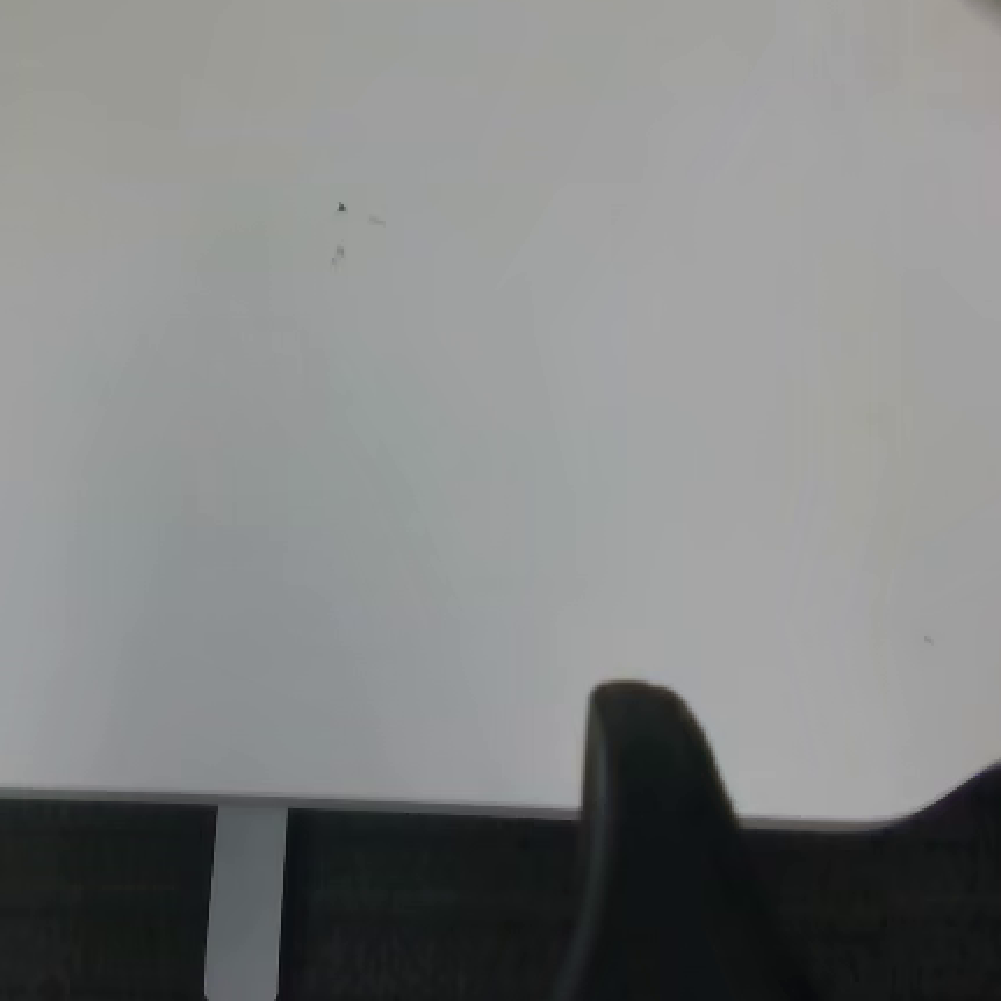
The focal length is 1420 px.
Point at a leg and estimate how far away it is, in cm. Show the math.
Pixel: (249, 832)
Edges: (213, 902), (280, 905)
Size in pixels = √((280 − 213)² + (905 − 902)²) = 67 px
True size ≈ 7.0 cm
Distance from the camera = focal length × true size ÷ size in pixels = 1420 × 7.0 ÷ 67 = 148.4 cm
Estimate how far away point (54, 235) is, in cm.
59.4
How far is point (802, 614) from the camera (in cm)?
51.1
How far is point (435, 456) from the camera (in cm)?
54.4
